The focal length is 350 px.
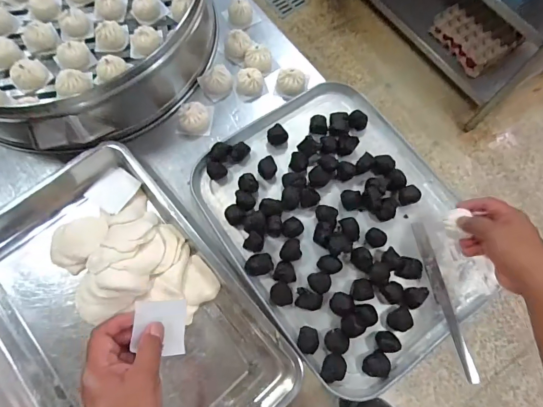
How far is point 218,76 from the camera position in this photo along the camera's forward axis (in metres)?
0.640

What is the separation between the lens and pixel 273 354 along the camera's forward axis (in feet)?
1.674

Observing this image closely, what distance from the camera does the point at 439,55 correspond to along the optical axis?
5.044 feet

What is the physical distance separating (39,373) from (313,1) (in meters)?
1.926

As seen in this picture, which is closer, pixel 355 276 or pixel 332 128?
pixel 355 276

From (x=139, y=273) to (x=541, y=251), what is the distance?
0.537 metres

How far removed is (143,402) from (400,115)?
1515mm

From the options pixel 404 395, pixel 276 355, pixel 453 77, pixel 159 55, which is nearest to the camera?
pixel 276 355

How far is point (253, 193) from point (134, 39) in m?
0.380

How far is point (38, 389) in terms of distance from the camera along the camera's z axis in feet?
1.624

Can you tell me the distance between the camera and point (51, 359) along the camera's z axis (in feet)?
1.682

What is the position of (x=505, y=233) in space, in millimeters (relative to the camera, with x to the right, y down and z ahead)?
(295, 38, 439)

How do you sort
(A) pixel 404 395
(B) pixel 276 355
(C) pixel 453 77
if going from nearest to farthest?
1. (B) pixel 276 355
2. (A) pixel 404 395
3. (C) pixel 453 77

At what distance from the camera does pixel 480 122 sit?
1608mm

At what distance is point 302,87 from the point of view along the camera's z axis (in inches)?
25.45

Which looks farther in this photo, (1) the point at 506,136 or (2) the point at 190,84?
(1) the point at 506,136

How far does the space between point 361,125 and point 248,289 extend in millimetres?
349

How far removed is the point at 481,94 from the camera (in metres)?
1.422

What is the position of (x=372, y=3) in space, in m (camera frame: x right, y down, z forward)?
(0.514, -1.015, 1.762)

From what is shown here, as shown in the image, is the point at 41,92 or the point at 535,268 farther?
the point at 41,92

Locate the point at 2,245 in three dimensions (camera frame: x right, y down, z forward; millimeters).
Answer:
(-432, 67, 558)

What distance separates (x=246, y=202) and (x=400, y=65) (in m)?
1.473

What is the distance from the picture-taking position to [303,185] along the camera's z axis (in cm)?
57.0
